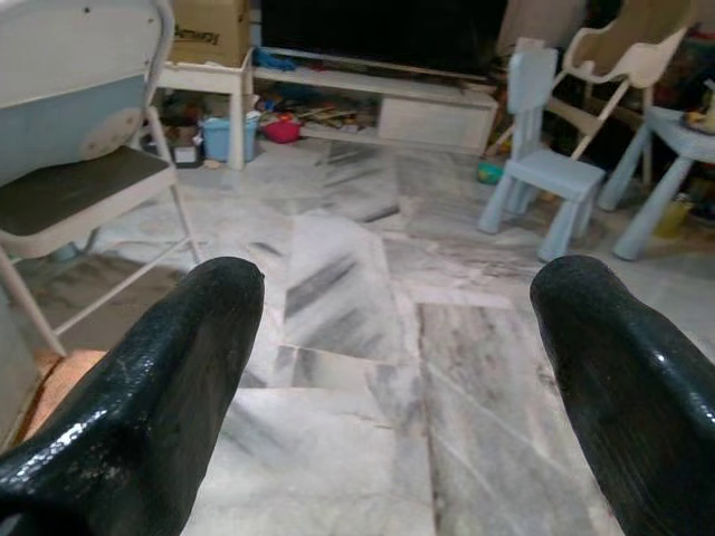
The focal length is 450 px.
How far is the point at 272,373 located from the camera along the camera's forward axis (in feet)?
3.471

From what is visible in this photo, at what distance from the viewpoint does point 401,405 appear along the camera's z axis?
103.0 cm

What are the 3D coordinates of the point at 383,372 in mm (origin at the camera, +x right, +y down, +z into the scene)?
(63, 262, 1105)

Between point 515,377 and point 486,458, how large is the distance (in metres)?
0.262

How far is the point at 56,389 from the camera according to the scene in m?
0.728

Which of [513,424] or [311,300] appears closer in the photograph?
[513,424]

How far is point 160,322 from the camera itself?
7.0 cm

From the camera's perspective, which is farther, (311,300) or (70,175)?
(311,300)

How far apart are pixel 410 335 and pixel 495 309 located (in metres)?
0.308

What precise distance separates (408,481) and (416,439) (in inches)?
3.80

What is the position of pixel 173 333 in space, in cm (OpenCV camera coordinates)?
(-2.8, 1.0, 6.8)

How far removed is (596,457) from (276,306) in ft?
3.915

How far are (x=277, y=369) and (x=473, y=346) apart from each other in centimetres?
52.1

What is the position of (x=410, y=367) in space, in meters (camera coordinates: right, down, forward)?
(0.131, 0.256, 1.126)

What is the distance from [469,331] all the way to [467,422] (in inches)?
12.15

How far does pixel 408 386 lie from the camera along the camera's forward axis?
1076 millimetres

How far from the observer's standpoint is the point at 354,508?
0.839 meters

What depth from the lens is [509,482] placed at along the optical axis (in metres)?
0.916

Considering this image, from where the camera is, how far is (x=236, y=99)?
1720mm

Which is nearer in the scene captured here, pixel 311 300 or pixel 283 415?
pixel 283 415

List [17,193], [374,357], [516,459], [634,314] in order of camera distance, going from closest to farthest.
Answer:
[634,314], [17,193], [516,459], [374,357]

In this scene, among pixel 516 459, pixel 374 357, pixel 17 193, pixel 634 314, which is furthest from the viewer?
pixel 374 357

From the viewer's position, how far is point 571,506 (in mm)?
892
